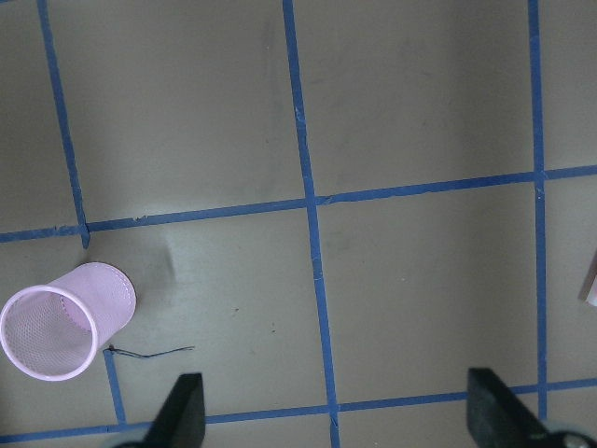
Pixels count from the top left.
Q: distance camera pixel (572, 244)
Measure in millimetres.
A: 459 mm
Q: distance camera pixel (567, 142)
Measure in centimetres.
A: 44.2 cm
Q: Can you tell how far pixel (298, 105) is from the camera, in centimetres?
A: 44.1 cm
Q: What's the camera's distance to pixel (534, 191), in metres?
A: 0.451 m
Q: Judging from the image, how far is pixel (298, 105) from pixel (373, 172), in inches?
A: 4.0 in
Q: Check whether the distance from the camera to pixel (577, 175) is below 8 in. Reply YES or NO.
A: NO
